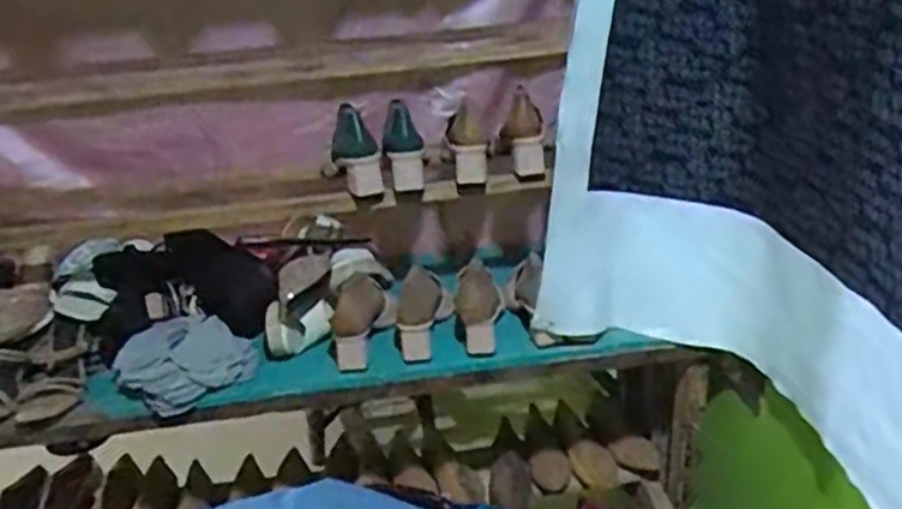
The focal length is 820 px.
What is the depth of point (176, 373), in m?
1.24
